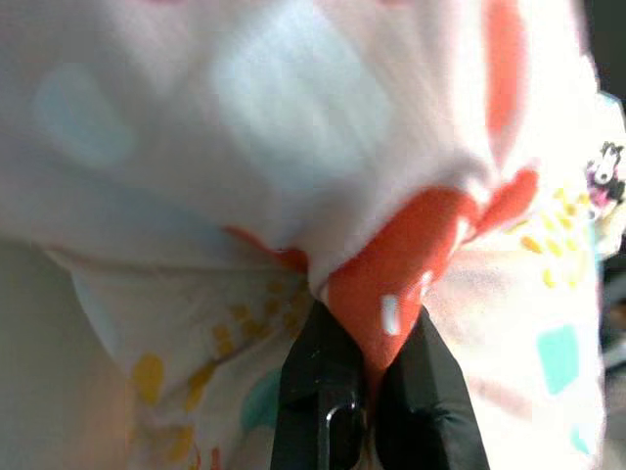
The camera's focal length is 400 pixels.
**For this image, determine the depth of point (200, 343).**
About 10.6 centimeters from the camera.

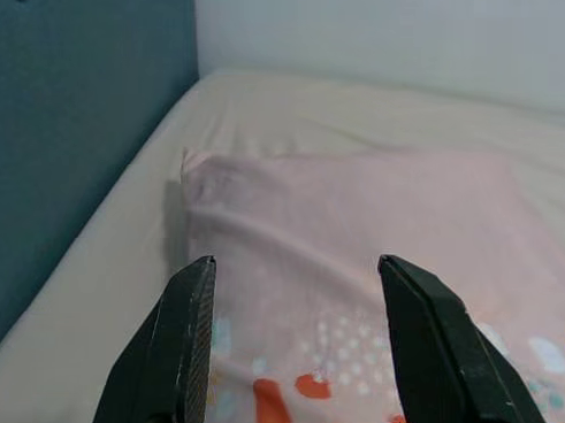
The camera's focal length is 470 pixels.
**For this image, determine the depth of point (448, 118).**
About 84.6 centimeters from the camera.

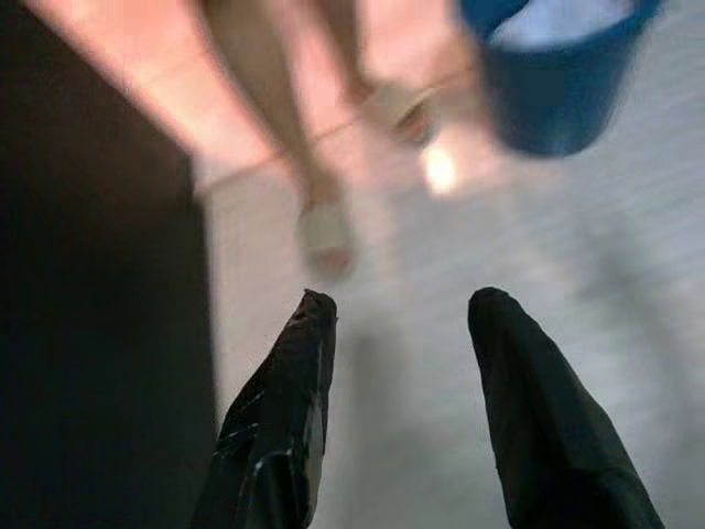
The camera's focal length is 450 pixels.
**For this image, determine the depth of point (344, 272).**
About 89.4 centimeters from the camera.

